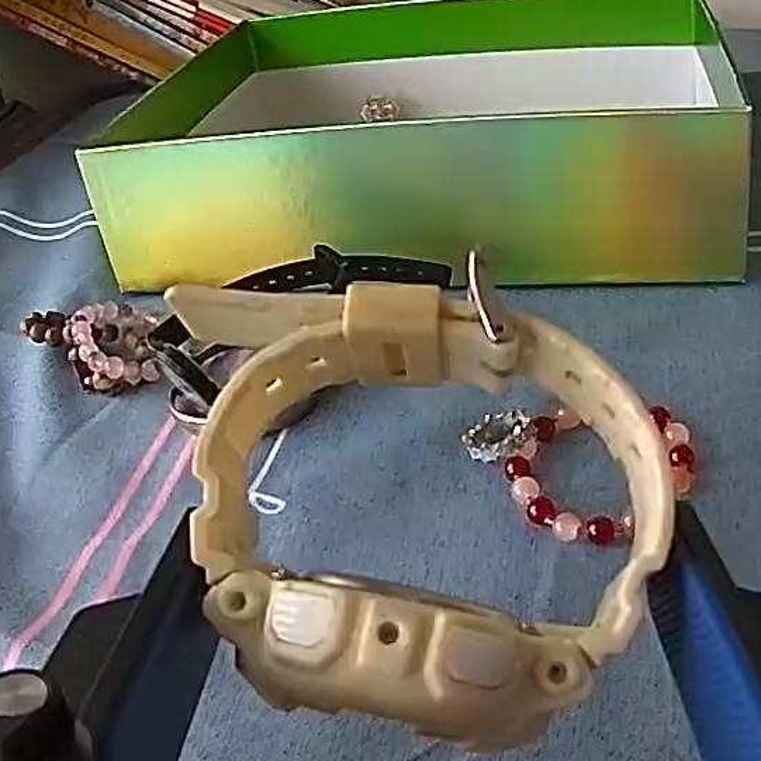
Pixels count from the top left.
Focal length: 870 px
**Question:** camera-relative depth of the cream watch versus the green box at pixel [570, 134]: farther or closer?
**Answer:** closer

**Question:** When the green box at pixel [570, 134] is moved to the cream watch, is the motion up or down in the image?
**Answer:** down

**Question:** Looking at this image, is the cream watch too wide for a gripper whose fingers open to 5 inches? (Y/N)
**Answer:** N

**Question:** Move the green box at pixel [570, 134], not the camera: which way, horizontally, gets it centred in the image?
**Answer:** left

